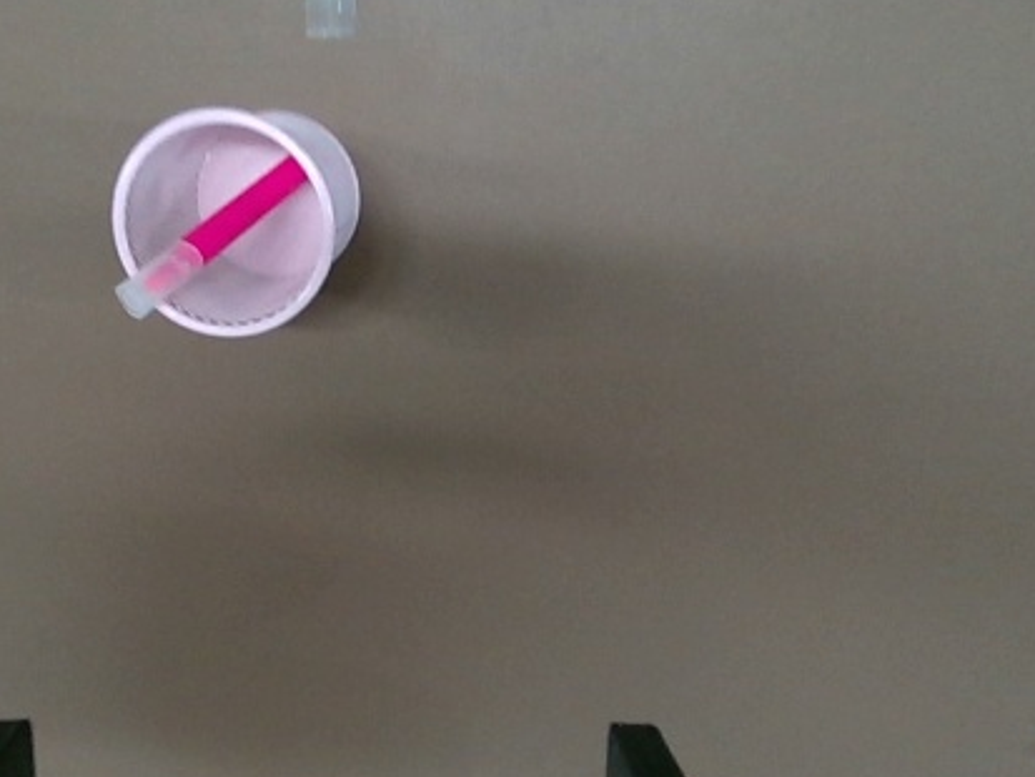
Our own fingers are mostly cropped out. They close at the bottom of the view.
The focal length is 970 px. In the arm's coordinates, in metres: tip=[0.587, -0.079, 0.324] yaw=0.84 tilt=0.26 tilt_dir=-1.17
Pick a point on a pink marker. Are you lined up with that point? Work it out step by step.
Pink marker: pixel (141, 292)
Going straight down, the gripper lands at: (439, 289)
Gap right in the picture ≈ -0.110 m
Gap up in the picture ≈ 0.022 m
Picture right, in the arm's axes = (cos(yaw), sin(yaw)) = (cos(0.84), sin(0.84)) = (0.667, 0.745)
Picture up, in the arm's axes = (-sin(yaw), cos(yaw)) = (-0.745, 0.667)
Move = gap right × picture right + gap up × picture up = -0.110 × (0.667, 0.745) + 0.022 × (-0.745, 0.667) = (-0.090, -0.067) m
New position = tip + move = (0.587, -0.079) + (-0.090, -0.067) = (0.497, -0.146) m
Distance to move = √((-0.090)² + (-0.067)²) = 0.112 m
Lined up (within 0.02 m)? 0.112 ≥ 0.02, so no
